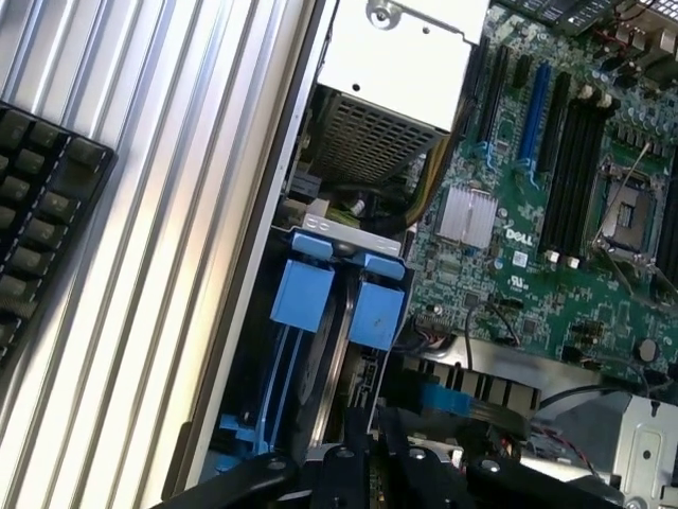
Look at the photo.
### How much distance separates the camera from the dark keyboard?
Maybe 26.1 cm.

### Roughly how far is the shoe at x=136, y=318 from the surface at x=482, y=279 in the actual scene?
I don't see the shoe anywhere in the frame.

